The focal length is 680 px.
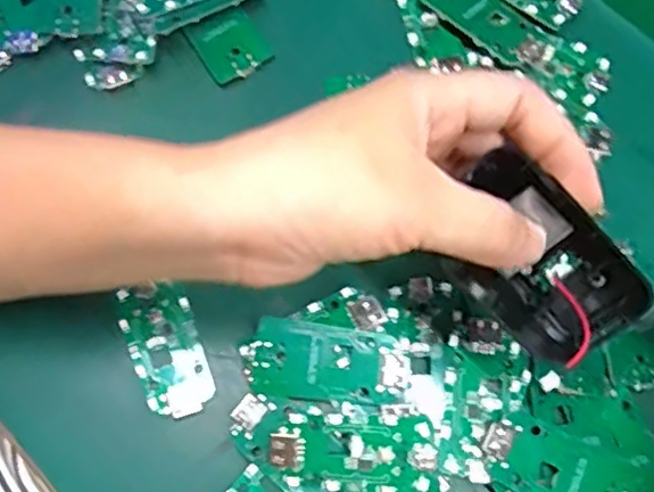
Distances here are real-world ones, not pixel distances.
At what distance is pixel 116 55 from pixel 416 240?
0.199m

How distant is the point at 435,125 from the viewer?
8.69 inches

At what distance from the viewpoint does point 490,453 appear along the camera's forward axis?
270mm

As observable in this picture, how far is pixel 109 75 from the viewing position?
0.322 metres

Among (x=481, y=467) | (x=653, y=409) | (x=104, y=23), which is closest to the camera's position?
(x=481, y=467)

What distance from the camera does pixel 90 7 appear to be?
0.321 m

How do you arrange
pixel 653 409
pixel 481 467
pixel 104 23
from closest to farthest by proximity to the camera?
pixel 481 467 < pixel 653 409 < pixel 104 23

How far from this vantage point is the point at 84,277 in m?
0.227

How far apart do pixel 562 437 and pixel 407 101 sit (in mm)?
153

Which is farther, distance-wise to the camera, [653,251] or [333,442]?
[653,251]

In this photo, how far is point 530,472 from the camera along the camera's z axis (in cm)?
27.2

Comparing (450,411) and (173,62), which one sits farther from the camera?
(173,62)

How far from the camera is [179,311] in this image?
29.4 cm

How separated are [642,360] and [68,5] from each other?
30.5 cm

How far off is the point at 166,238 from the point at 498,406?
0.158 metres

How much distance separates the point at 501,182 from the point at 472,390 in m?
0.095

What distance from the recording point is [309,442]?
26.9 centimetres

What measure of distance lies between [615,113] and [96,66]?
0.250 meters

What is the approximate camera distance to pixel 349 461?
0.268 m

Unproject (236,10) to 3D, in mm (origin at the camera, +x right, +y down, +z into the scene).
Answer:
(-45, -115, 335)

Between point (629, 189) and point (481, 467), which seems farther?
point (629, 189)

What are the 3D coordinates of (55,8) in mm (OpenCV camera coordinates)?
(-131, -114, 320)

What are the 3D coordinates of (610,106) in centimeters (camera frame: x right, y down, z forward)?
(13.3, -6.5, 34.2)
